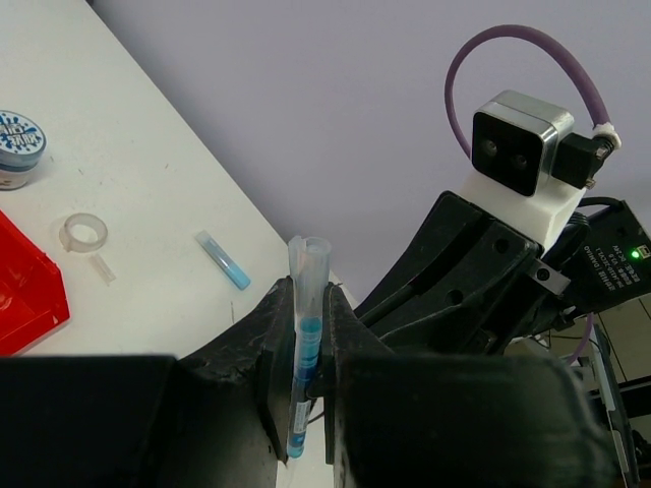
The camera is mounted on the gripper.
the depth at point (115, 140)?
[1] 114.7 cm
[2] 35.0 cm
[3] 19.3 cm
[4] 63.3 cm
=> 4
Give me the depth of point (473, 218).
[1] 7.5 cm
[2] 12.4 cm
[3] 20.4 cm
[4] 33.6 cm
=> 3
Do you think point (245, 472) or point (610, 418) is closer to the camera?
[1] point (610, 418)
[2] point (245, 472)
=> 2
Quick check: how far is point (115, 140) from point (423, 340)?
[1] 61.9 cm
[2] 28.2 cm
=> 1
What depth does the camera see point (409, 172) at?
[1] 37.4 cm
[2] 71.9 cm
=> 2
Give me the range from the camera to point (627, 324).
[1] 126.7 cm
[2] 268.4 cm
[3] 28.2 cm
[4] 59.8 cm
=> 2
